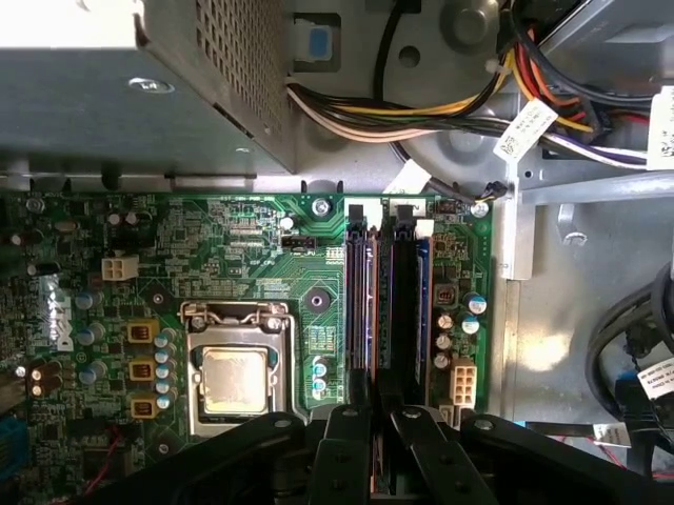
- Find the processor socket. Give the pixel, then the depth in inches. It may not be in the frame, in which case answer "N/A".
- (233, 363), 8 inches
